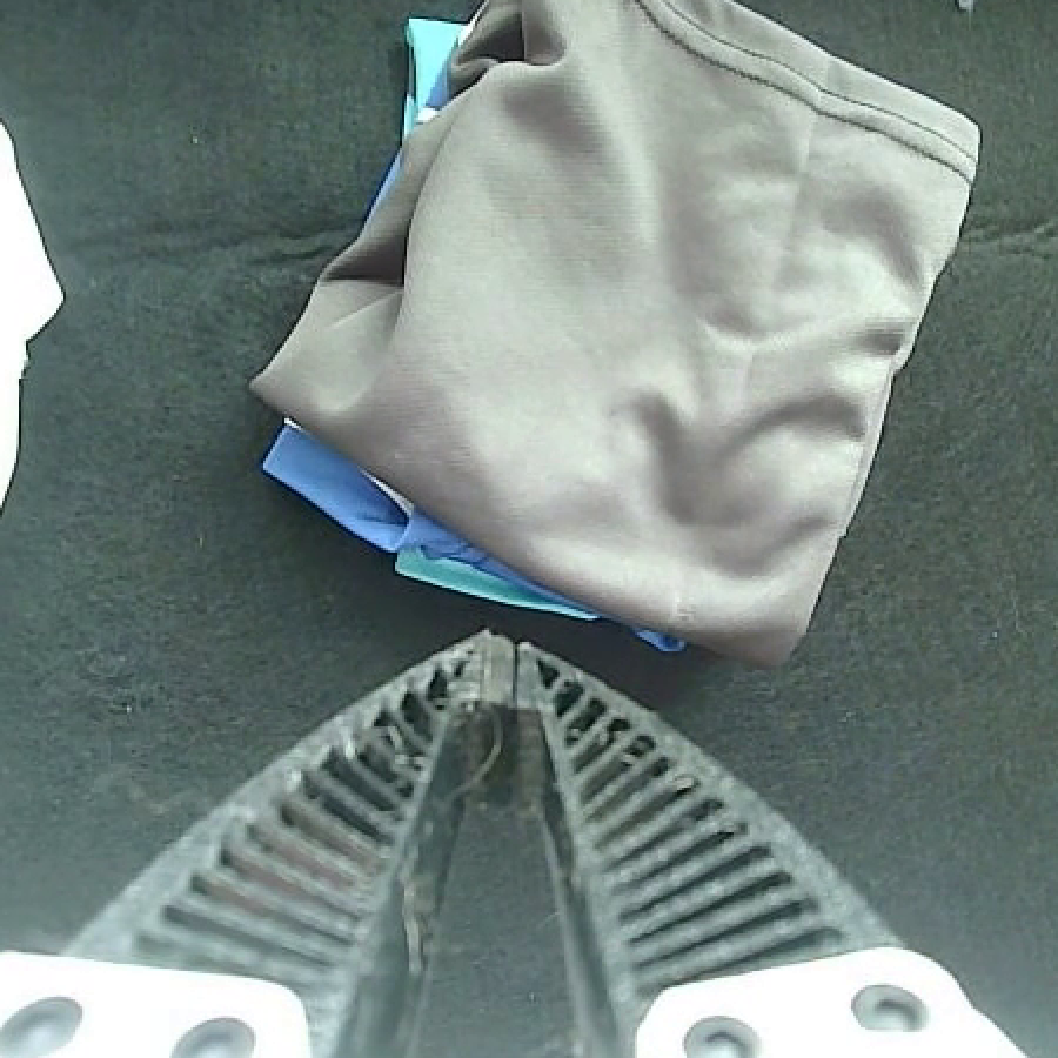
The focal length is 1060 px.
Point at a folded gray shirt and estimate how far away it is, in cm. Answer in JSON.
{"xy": [666, 356], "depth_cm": 29.8}
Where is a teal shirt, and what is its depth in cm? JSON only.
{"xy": [424, 62], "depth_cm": 33.0}
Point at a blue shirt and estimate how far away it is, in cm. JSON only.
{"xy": [330, 480], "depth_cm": 29.6}
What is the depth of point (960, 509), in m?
0.390
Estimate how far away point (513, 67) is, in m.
0.293
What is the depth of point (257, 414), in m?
0.313
